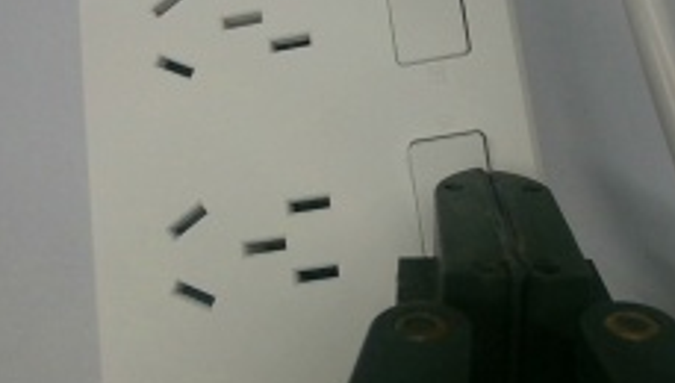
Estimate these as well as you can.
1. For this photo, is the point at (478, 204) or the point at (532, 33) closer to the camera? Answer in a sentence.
From the camera's viewpoint, the closer of the point at (478, 204) and the point at (532, 33) is the point at (478, 204).
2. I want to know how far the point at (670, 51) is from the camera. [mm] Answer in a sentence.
From the viewpoint of this photo, the point at (670, 51) is 104 millimetres away.
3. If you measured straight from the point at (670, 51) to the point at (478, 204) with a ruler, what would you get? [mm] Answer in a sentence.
As the crow flies, the point at (670, 51) to the point at (478, 204) is 50 millimetres.
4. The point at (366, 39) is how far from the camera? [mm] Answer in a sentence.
In camera coordinates, the point at (366, 39) has a depth of 120 millimetres.
